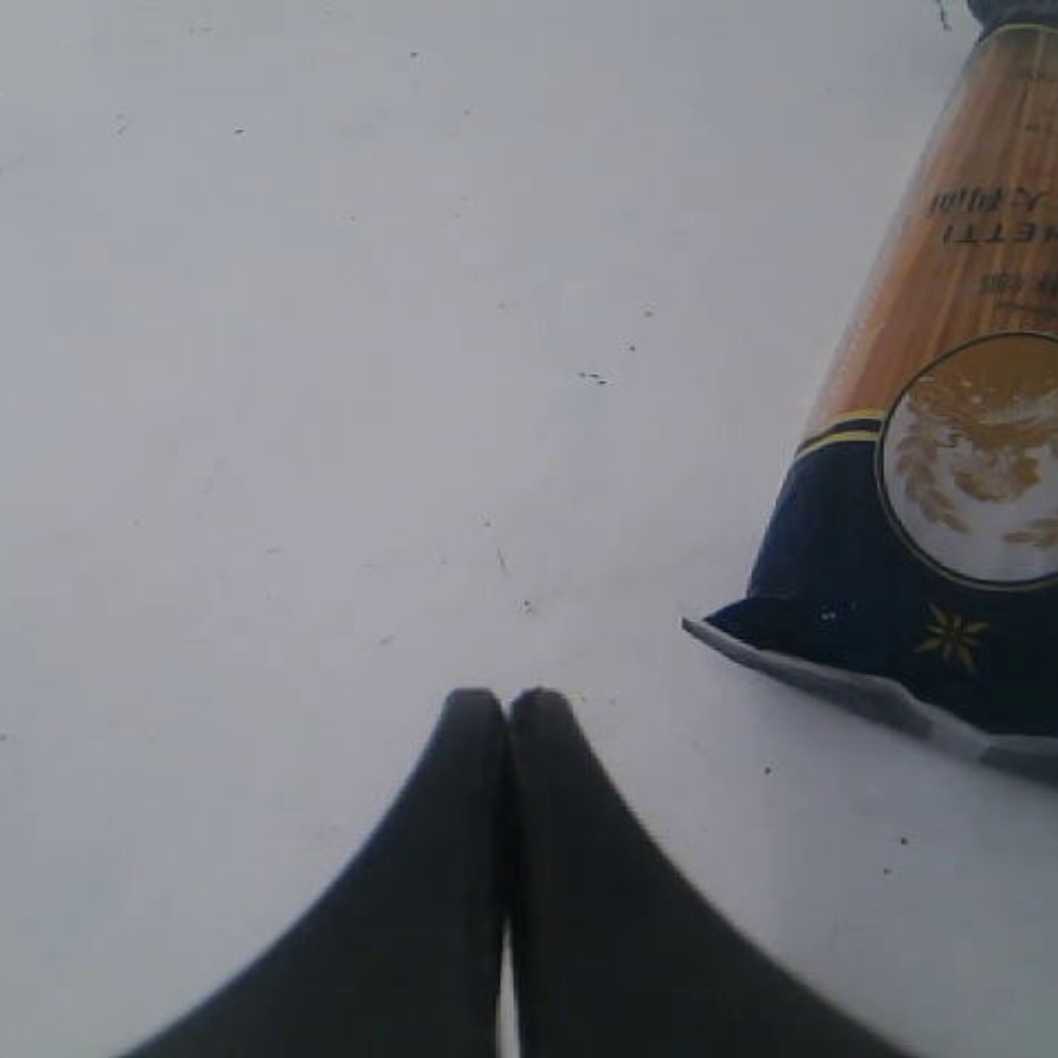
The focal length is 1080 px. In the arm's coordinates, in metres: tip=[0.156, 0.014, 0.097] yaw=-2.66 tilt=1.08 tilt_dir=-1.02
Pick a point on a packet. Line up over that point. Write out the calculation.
Packet: pixel (1026, 422)
Going straight down, the gripper lands at: (576, 1040)
Error right in the image: about 0.109 m
Error up in the image: about 0.118 m
Image right, in the arm's axes = (cos(yaw), sin(yaw)) = (cos(-2.66), sin(-2.66)) = (-0.886, -0.463)
Image up, in the arm's axes = (-sin(yaw), cos(yaw)) = (0.463, -0.886)
Move = error right * image right + error up * image up = 0.109 * (-0.886, -0.463) + 0.118 * (0.463, -0.886) = (-0.042, -0.155) m
New position = tip + move = (0.156, 0.014) + (-0.042, -0.155) = (0.114, -0.141) m
Distance to move = sqrt((-0.042)^2 + (-0.155)^2) = 0.161 m
Lined up before moving (within 0.02 m)? 0.161 >= 0.02, so no
